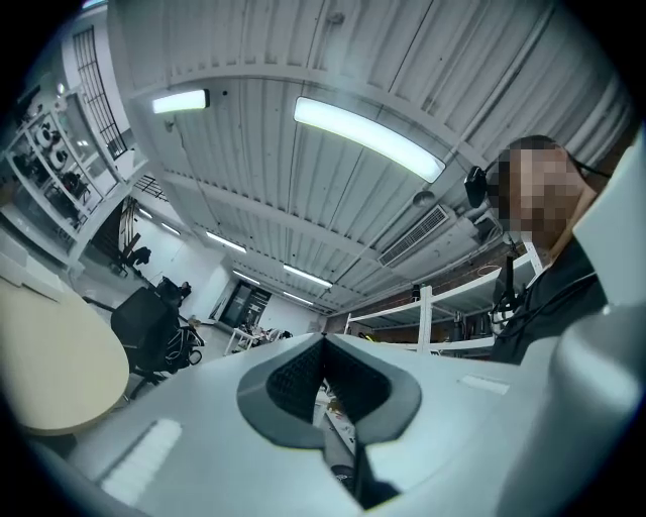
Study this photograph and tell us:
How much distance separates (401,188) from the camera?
149.5 centimetres

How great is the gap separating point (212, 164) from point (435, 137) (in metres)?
3.005

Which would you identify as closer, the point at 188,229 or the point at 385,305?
the point at 385,305

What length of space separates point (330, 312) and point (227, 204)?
521.0 centimetres

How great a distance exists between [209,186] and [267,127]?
1.855 metres

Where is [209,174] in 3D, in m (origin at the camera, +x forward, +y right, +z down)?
(2.168, -2.028, -1.490)

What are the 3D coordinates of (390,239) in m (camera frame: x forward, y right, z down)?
(2.225, 1.042, -0.265)

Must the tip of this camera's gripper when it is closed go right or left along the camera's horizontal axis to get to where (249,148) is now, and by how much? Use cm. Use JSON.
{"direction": "left", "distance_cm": 94.7}

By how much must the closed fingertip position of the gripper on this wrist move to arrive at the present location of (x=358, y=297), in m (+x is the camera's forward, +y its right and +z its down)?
(4.383, 1.101, 1.182)

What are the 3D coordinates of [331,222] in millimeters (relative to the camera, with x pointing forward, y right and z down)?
(2315, 141, -531)

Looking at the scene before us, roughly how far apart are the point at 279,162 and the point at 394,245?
6.169 ft

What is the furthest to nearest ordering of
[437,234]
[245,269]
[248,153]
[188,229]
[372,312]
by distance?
[245,269], [188,229], [372,312], [248,153], [437,234]

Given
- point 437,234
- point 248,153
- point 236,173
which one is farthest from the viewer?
point 236,173

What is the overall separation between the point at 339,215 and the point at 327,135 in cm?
107.9

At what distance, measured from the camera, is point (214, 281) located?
4812 millimetres

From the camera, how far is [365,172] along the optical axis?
4.905 feet

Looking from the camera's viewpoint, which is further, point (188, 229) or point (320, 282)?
point (188, 229)

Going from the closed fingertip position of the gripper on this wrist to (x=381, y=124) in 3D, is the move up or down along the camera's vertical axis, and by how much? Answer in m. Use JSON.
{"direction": "up", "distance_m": 0.960}

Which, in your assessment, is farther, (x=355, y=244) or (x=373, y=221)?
(x=355, y=244)

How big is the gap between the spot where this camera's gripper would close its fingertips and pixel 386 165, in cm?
170.6

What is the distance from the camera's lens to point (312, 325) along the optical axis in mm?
6152

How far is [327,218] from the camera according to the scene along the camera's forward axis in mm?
2285

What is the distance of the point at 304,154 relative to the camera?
5.060 feet

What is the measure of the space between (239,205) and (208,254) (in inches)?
144.30

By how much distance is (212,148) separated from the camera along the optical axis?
5.589ft

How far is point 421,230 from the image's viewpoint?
1.566 meters

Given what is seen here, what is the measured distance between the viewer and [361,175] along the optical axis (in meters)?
1.538
